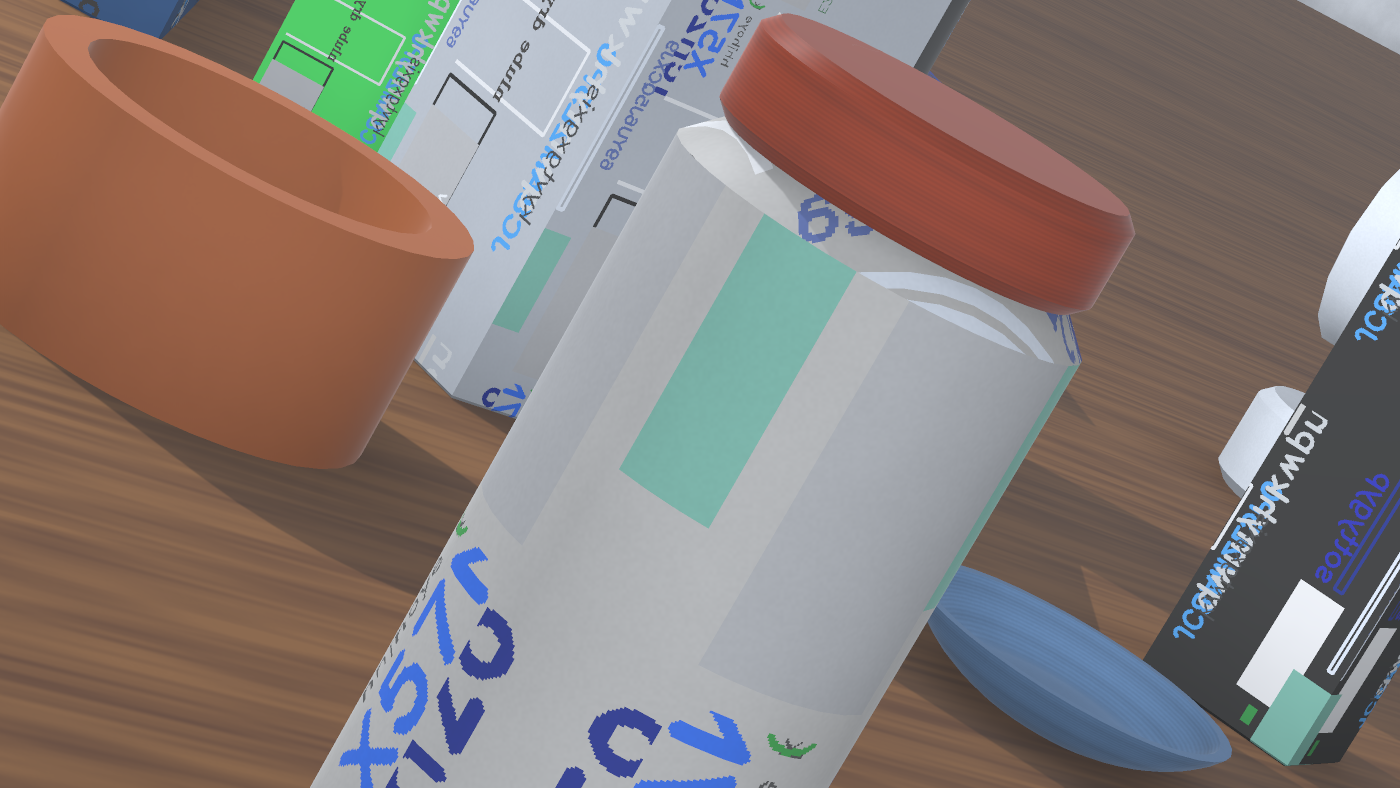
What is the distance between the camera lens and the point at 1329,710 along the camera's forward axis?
0.923 meters

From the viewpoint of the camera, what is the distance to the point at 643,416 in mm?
470

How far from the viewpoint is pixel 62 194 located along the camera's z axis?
2.279 ft

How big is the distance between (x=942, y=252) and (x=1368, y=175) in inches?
104.81

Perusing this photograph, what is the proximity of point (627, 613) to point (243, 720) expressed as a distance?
125mm

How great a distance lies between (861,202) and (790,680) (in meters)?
0.063

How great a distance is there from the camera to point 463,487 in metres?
0.764

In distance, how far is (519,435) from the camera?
0.488 meters

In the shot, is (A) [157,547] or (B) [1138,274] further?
(B) [1138,274]

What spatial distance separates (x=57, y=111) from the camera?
69.8 cm

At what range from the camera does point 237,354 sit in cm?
69.6

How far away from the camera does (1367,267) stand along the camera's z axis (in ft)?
4.075

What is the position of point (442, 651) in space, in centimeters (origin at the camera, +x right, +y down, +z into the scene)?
(-3.4, 3.4, 48.5)

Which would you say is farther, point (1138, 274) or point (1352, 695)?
point (1138, 274)

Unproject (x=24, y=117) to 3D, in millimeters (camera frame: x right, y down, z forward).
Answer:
(-129, -53, 706)

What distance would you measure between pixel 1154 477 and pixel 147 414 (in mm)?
569

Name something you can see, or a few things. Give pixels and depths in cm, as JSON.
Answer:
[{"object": "bowl", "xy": [1072, 675], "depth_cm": 86.9}]

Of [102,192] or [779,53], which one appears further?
[102,192]
